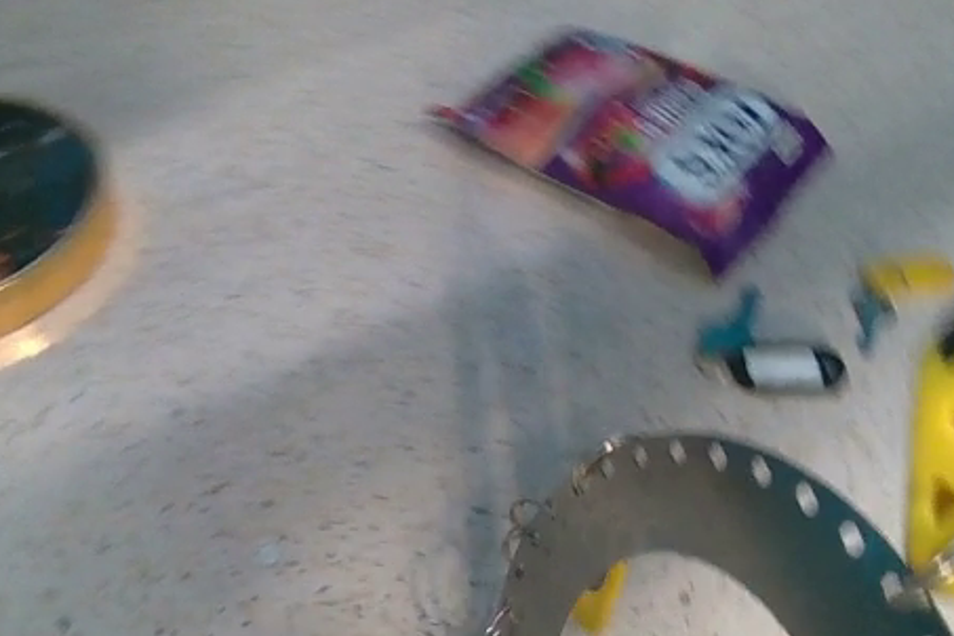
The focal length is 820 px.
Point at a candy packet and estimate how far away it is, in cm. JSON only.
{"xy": [628, 125], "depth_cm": 38.2}
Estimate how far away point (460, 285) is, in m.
0.353
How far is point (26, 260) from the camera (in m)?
0.317
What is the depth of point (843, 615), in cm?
14.6
